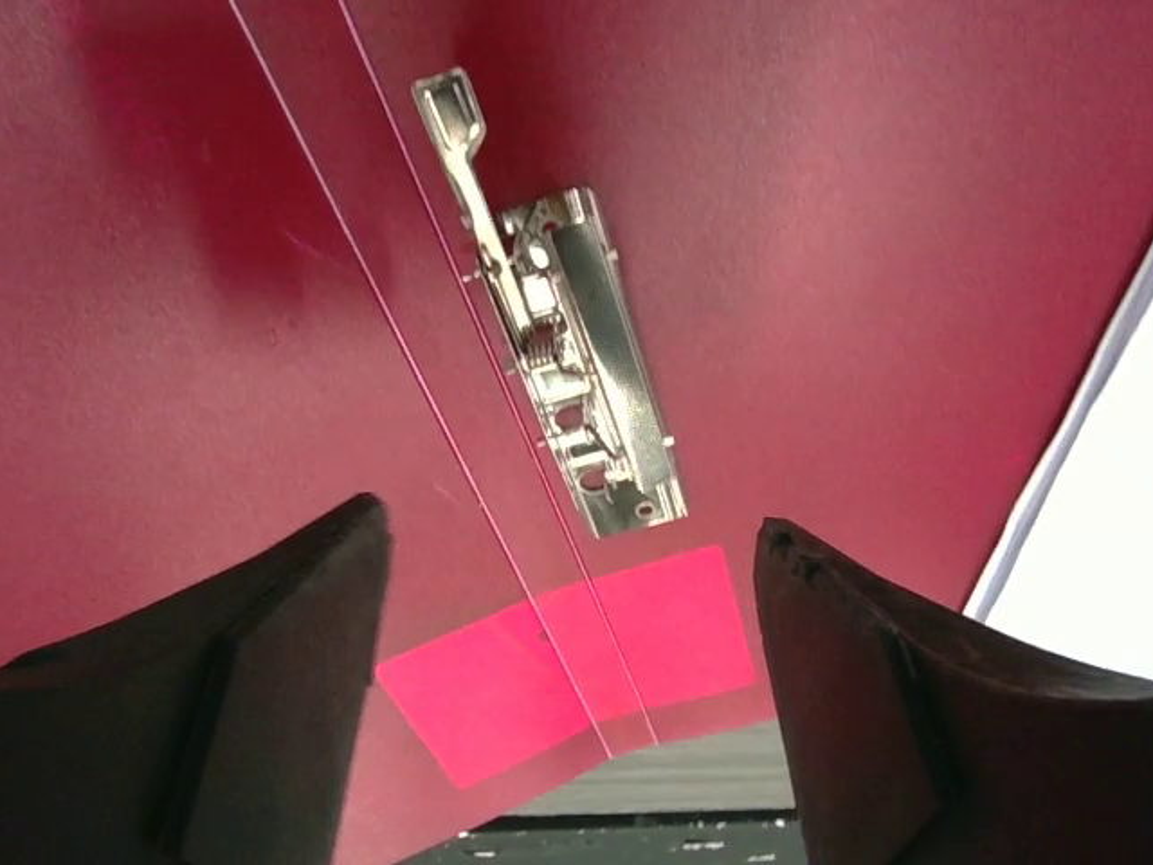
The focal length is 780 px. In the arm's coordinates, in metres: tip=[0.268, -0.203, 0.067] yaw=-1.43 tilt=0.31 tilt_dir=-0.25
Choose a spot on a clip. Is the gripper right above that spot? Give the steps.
Clip: pixel (573, 361)
Spot straight below the gripper: (547, 382)
Error right in the picture ≈ 0.007 m
Error up in the picture ≈ 0.006 m
Picture right, in the arm's axes = (cos(yaw), sin(yaw)) = (cos(-1.43), sin(-1.43)) = (0.140, -0.990)
Picture up, in the arm's axes = (-sin(yaw), cos(yaw)) = (0.990, 0.140)
Move = error right × picture right + error up × picture up = 0.007 × (0.140, -0.990) + 0.006 × (0.990, 0.140) = (0.007, -0.006) m
New position = tip + move = (0.268, -0.203) + (0.007, -0.006) = (0.275, -0.209) m
Length of the move = √(0.007² + (-0.006)²) = 0.009 m
Lined up (within 0.02 m)? 0.009 < 0.02, so yes
